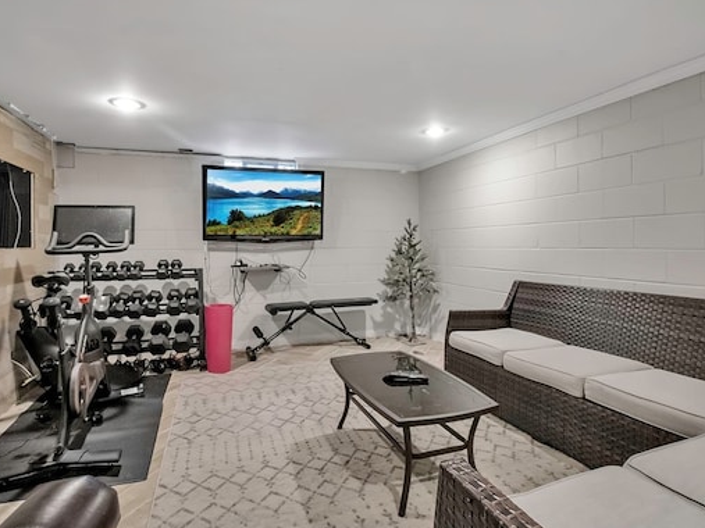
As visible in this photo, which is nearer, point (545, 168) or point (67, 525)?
point (67, 525)

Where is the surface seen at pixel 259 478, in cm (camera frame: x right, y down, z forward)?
(-50, 115, 212)

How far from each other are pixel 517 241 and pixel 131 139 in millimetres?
4020

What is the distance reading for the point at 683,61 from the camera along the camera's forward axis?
96.2 inches

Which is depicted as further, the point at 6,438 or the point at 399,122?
the point at 399,122

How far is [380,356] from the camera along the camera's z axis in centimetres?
274

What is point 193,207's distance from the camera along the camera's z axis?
15.1ft

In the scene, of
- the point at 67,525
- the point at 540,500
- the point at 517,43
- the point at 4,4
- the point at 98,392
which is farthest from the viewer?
the point at 98,392

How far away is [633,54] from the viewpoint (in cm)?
235

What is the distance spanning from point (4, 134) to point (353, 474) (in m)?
3.56

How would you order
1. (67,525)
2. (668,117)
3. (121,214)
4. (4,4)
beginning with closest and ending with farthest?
(67,525)
(4,4)
(668,117)
(121,214)

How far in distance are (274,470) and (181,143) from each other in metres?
3.43

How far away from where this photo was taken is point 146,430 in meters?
2.67

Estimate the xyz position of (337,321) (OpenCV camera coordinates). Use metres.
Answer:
(-0.21, 0.75, 5.19)

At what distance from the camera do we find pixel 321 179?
191 inches

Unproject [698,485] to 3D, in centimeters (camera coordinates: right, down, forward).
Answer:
(103, 66, 122)

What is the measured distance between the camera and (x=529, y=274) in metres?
3.73

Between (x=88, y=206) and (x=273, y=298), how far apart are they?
2271mm

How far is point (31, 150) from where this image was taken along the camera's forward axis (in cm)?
346

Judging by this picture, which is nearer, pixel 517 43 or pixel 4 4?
pixel 4 4

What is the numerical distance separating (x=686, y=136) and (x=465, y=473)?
2621 mm

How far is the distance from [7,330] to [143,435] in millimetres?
1423

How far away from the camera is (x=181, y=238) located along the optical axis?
4.56 meters
